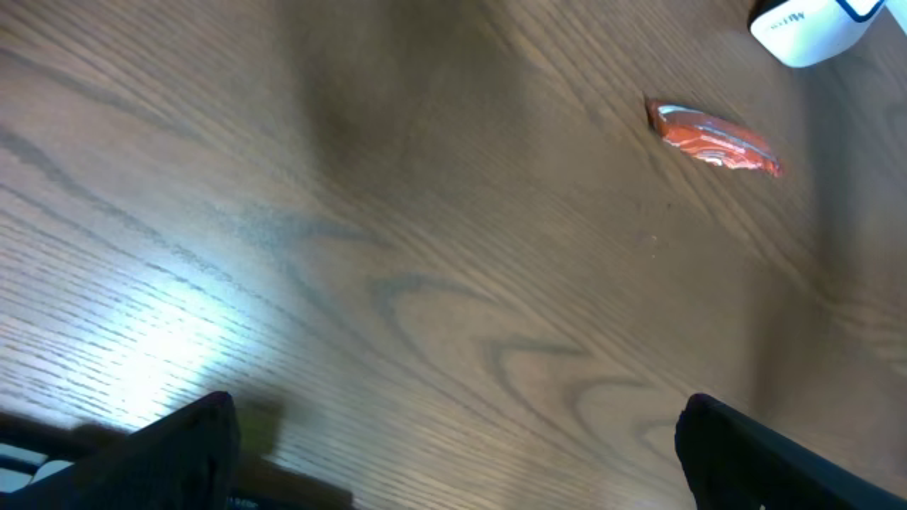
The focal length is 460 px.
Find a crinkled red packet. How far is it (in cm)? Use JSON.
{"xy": [723, 143], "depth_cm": 43.5}
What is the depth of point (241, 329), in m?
0.319
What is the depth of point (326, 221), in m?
0.332
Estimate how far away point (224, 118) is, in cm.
30.1
